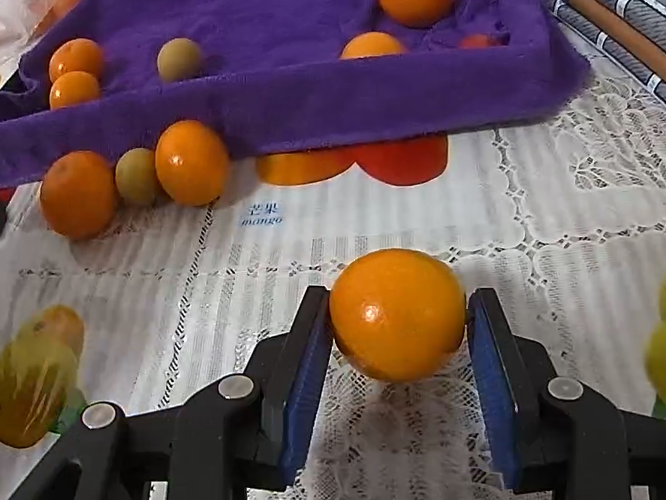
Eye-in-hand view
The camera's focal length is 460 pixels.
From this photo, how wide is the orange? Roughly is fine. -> About 3 cm across.
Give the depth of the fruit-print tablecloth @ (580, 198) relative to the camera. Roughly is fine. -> Estimated at 17 cm.
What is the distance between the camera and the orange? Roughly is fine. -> Maybe 10 cm.
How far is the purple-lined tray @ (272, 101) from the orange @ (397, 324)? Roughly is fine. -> I get 11 cm.
